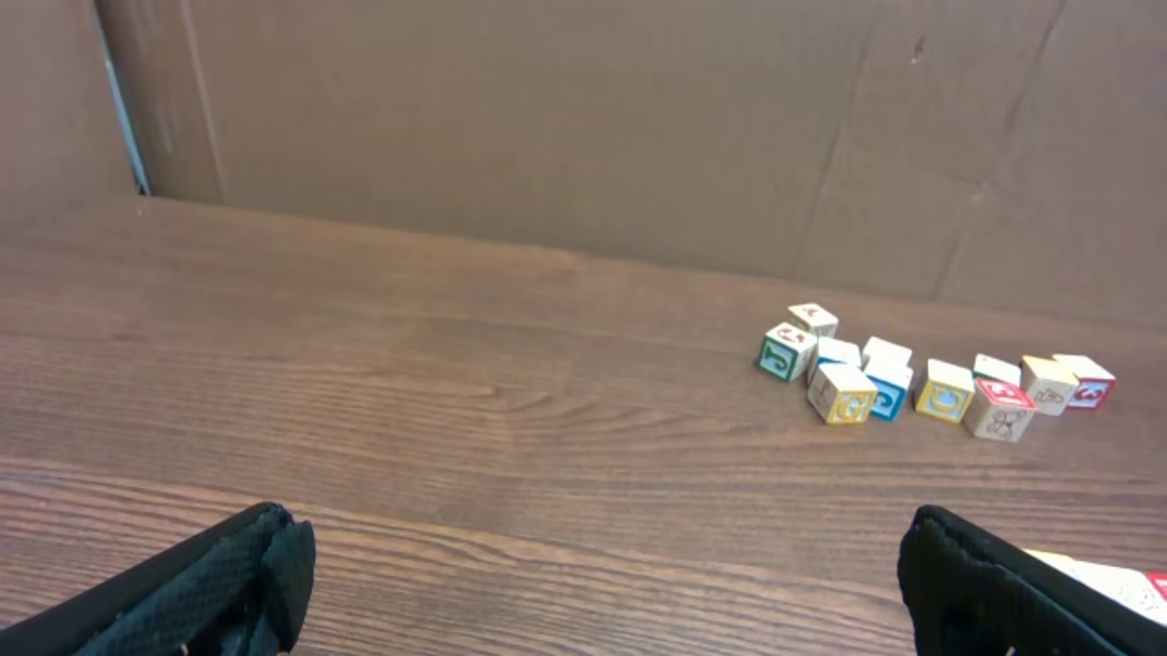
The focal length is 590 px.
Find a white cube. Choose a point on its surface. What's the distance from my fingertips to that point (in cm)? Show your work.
Where the fingertips would meet: pixel (579, 539), depth ≈ 9.5 cm
White cube: pixel (812, 317), depth ≈ 47.8 cm
Ahead = object depth - fingertip depth = 47.8 - 9.5 = 38.3 cm
Right of the fingertips ≈ 18.4 cm
Down from the fingertips ≈ -4.4 cm
Distance = √(ahead² + right² + down²) = √(38.3² + 18.4² + (-4.4)²) = 42.7 cm
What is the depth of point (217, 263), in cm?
52.7
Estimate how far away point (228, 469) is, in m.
0.319
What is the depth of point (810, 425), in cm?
40.3
